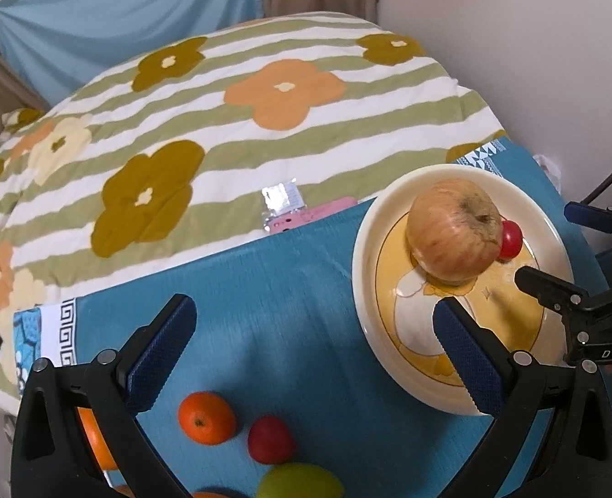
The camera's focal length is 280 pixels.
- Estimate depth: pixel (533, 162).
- Around 24.4 cm.
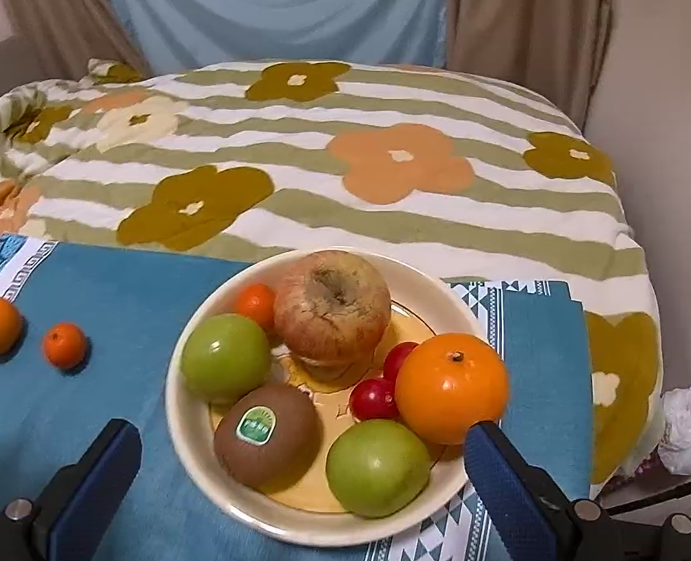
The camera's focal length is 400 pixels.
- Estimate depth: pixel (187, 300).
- Around 30.7 cm.
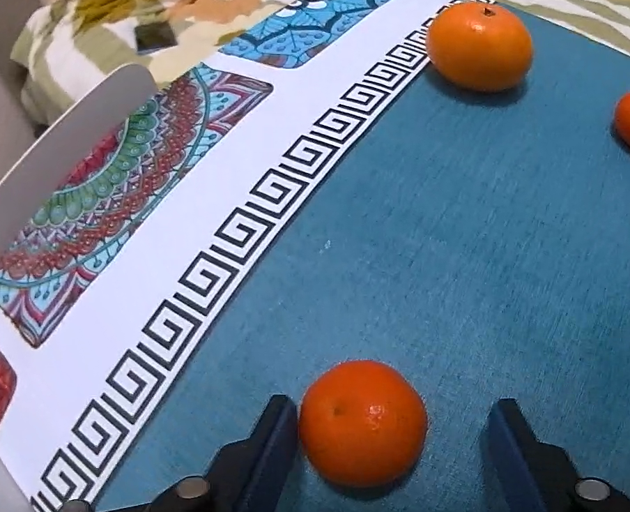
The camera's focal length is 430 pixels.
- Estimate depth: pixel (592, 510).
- Around 5.6 cm.
